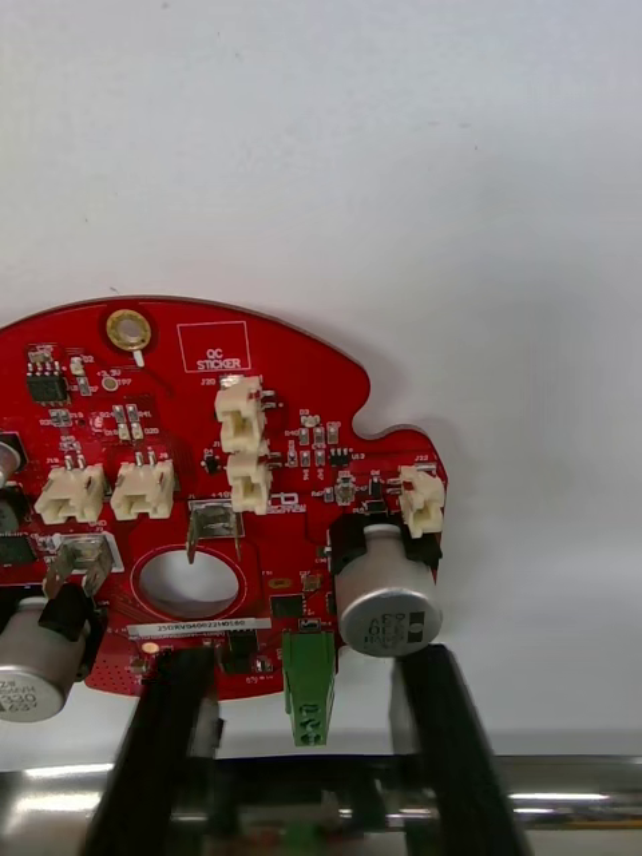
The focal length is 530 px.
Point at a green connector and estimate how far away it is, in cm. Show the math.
Location: (309, 690)
Edges: (308, 631), (308, 746)
Span in pixels = 746 − 631 = 115 px
True span ≈ 2.1 cm
Depth = focal length × true span ÷ span in pixels = 530 × 2.1 ÷ 115 = 9.7 cm
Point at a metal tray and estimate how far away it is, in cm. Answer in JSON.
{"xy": [562, 807], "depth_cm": 12.4}
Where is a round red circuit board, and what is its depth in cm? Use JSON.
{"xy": [201, 496], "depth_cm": 8.6}
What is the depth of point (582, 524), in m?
0.103
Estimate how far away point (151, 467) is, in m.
0.081
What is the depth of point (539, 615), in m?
0.112
